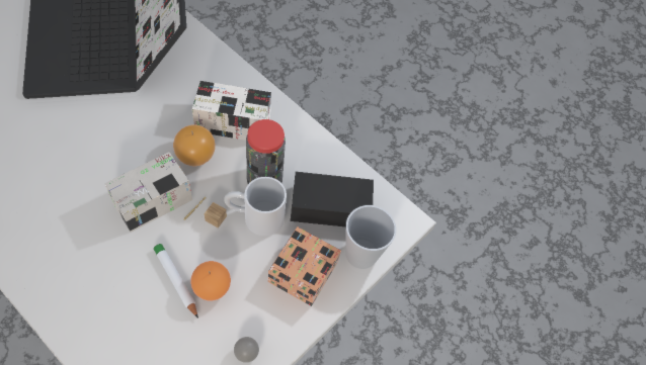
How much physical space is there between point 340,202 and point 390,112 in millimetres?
1002

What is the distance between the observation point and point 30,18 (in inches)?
51.02

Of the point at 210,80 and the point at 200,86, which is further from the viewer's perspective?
the point at 210,80

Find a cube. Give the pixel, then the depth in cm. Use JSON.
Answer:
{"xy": [215, 214], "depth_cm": 109.2}

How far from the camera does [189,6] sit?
2.198 meters

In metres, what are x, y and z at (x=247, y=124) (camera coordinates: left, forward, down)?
(0.139, 1.164, -0.106)

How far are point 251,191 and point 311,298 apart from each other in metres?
0.211

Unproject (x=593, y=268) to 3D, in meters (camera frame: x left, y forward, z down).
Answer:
(-0.776, 1.830, 0.247)

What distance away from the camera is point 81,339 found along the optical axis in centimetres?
98.9

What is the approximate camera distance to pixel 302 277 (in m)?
1.024

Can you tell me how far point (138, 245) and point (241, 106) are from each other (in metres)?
0.308

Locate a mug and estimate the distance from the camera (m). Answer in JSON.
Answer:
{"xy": [261, 199], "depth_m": 1.132}

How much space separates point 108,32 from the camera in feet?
4.248

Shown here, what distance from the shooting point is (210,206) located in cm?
109.9

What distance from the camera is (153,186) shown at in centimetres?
106.0

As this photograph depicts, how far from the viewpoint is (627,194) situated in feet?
6.466

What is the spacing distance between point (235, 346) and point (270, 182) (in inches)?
10.99

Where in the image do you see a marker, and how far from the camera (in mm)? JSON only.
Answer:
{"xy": [175, 278], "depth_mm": 1038}

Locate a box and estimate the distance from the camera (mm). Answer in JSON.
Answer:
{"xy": [149, 191], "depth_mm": 1054}
